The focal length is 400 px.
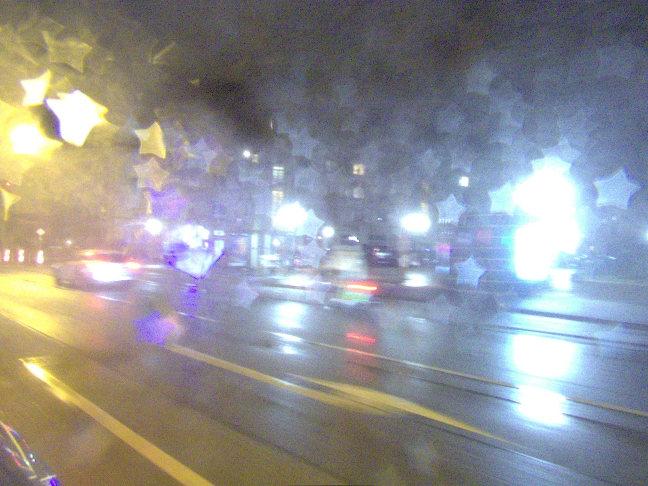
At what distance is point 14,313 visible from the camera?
1061cm

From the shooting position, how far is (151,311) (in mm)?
10961

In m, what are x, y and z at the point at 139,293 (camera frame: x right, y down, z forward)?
(-6.89, 1.83, 15.35)

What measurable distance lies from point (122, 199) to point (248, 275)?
33.3 meters

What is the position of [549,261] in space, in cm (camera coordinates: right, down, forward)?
(858, 67, 1513)

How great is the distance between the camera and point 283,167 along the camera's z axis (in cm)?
4871

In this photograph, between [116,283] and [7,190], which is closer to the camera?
[116,283]

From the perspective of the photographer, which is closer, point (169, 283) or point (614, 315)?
point (614, 315)

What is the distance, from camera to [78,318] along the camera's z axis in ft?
31.7

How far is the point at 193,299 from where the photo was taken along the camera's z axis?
14.9 meters

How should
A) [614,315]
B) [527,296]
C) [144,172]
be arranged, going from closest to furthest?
[614,315] → [527,296] → [144,172]

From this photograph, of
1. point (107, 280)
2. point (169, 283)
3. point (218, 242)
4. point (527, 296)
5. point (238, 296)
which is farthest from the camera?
point (218, 242)

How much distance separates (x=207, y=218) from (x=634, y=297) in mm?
39869

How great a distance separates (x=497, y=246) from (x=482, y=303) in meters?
2.39

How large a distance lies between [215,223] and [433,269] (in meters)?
24.3

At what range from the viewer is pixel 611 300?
1152 centimetres

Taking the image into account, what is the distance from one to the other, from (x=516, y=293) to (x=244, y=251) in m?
16.1

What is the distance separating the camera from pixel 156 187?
5125 cm

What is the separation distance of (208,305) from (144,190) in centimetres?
4328

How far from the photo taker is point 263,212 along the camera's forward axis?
47.3 meters

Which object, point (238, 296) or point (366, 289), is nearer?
point (366, 289)

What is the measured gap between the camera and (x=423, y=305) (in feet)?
40.9

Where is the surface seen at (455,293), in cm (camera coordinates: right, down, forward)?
(468, 176, 1425)
